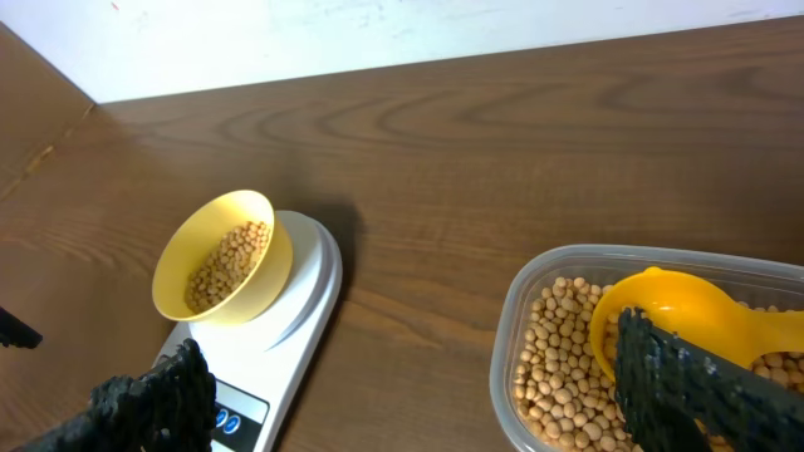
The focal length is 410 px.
Is the pale-yellow bowl @ (241, 206)'s width under 2 in? True or false? -> false
Identify the one closer to the camera: the pale-yellow bowl @ (241, 206) or the yellow scoop @ (691, 308). -> yellow scoop
